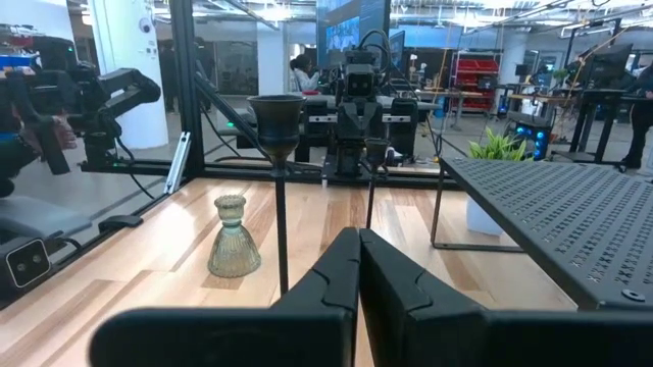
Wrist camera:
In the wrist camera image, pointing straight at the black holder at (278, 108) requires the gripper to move up.
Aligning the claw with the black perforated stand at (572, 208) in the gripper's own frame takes 210 mm right and 67 mm down.
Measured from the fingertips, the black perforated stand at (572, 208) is 281 mm away.
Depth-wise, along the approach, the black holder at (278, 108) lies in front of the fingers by 85 mm.
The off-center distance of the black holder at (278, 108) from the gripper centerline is 37 mm left.
